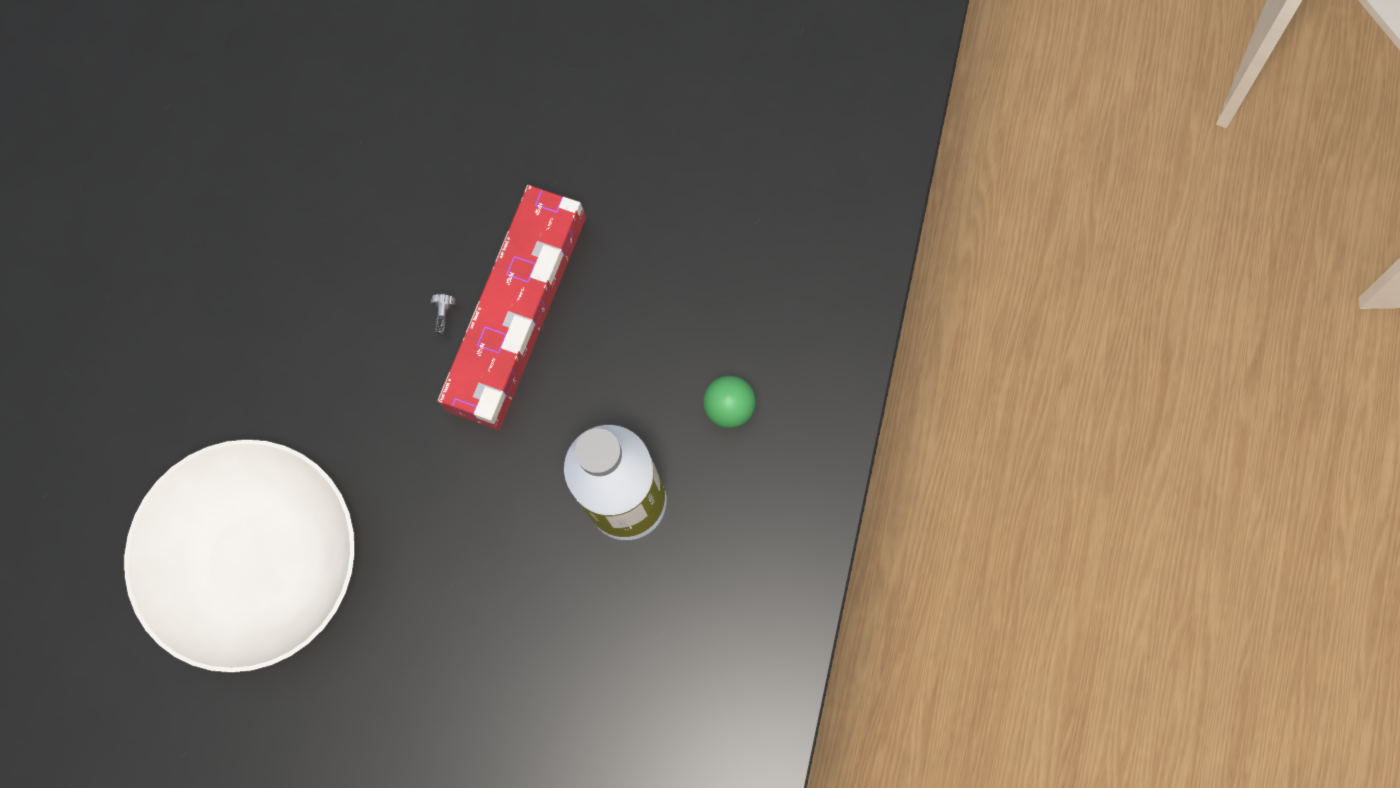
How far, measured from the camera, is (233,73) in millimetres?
1440

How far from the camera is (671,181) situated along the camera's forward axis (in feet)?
4.568

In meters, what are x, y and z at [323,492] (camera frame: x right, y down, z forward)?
(-0.285, 0.075, 1.318)

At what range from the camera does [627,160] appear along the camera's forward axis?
1.399 meters

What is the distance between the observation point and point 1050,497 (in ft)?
6.777

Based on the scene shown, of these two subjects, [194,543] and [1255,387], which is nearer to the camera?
[194,543]

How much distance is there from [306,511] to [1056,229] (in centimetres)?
113.5

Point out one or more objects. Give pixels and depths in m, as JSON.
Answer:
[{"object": "bottle", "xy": [615, 482], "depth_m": 1.177}, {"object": "box", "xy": [512, 307], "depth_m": 1.337}]

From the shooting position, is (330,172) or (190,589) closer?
(190,589)

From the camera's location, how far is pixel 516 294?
1339 millimetres

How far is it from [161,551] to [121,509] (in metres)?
0.061

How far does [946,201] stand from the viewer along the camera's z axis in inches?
85.14

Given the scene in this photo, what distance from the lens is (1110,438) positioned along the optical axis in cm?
207.8

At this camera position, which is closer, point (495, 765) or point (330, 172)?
point (495, 765)

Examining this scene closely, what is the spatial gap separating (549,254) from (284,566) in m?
0.314

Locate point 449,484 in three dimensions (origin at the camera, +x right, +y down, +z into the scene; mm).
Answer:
(-193, 70, 1344)

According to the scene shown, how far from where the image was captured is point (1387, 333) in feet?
6.847

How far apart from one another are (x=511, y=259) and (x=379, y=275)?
118 mm
